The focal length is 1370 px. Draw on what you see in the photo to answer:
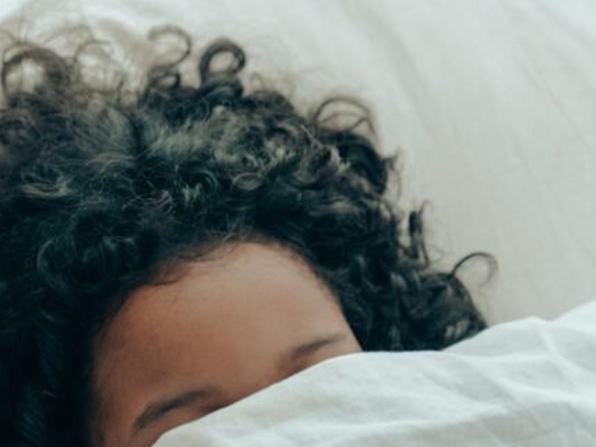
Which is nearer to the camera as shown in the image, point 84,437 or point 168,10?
point 84,437

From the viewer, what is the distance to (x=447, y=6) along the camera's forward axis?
1198 millimetres

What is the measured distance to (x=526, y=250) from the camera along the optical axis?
112 cm

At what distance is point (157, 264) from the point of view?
0.92 m

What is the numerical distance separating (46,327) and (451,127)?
0.40 meters

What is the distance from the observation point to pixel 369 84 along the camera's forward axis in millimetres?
1160

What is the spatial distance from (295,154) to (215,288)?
0.18 m

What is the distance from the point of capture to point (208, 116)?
3.47 ft

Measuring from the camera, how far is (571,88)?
117cm

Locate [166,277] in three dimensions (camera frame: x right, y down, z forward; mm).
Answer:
(-88, 36, 914)

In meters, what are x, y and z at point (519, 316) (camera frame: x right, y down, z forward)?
(0.18, 0.07, 1.11)

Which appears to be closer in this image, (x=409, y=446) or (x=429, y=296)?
(x=409, y=446)

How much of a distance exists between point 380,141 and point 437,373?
1.08ft

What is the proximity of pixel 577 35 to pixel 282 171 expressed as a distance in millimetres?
327

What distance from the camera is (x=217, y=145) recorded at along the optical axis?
100cm

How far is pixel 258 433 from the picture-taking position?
81 centimetres

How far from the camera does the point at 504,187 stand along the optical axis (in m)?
1.13

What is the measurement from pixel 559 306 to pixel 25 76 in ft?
1.53

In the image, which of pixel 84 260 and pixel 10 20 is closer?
pixel 84 260

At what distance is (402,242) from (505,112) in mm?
142

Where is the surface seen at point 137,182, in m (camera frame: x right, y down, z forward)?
(-0.11, -0.03, 0.97)
